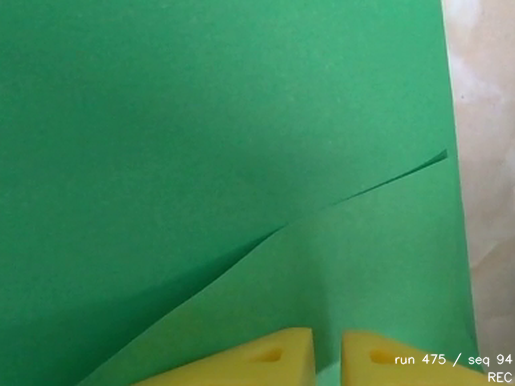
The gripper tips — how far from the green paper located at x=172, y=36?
The fingertips are 6.0 centimetres from the green paper located at x=172, y=36.
